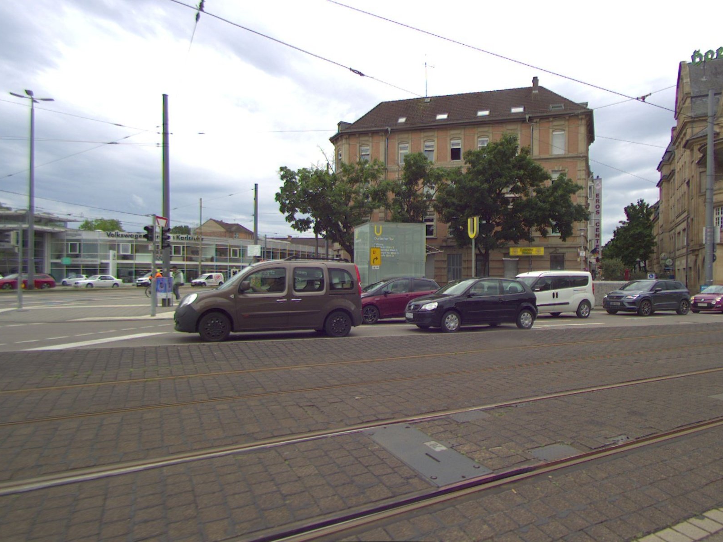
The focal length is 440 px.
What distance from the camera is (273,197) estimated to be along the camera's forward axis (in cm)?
3664

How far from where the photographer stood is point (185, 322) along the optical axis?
9270 mm

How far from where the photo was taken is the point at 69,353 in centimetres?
741

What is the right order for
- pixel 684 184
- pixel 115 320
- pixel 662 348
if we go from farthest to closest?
1. pixel 684 184
2. pixel 115 320
3. pixel 662 348

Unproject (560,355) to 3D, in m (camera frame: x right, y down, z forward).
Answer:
(3.55, 1.45, 7.72)

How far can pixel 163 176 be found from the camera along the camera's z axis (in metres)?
20.1

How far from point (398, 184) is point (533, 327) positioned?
2647 centimetres

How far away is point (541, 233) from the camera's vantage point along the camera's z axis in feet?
119

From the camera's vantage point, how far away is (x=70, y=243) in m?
67.0

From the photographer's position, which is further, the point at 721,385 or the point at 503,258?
the point at 503,258

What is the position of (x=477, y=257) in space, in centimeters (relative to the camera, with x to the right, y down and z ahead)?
(1105, -120, 4175)

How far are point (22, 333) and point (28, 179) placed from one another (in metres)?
31.5

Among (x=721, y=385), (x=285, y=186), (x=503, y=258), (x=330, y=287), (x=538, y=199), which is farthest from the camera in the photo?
(x=503, y=258)

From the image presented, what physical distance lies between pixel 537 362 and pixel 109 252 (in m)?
66.0

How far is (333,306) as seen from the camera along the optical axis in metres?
10.5

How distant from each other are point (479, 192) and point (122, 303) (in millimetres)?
22866

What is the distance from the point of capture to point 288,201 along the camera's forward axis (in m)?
38.6

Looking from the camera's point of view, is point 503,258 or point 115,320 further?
point 503,258

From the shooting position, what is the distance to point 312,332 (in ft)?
35.0

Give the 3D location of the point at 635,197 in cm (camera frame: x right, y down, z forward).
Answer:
(3977, -1031, 6232)

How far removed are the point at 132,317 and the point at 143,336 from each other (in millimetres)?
5682

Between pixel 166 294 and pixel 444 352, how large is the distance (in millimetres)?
15756

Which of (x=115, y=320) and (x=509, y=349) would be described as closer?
(x=509, y=349)
